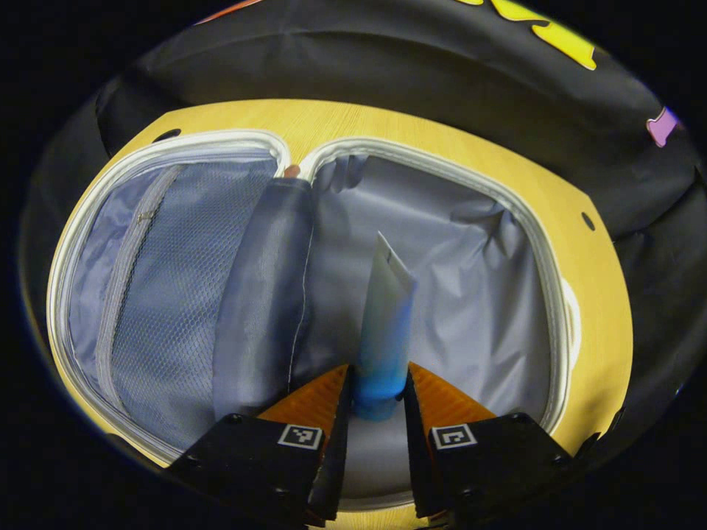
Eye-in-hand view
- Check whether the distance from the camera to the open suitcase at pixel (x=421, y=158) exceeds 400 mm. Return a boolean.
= False
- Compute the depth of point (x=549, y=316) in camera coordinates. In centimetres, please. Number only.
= 13.0
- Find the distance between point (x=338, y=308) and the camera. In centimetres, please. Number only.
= 16.8
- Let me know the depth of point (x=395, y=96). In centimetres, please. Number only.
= 30.0
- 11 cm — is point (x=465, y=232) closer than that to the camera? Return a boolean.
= False
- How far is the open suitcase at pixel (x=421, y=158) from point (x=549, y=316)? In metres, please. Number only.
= 0.187
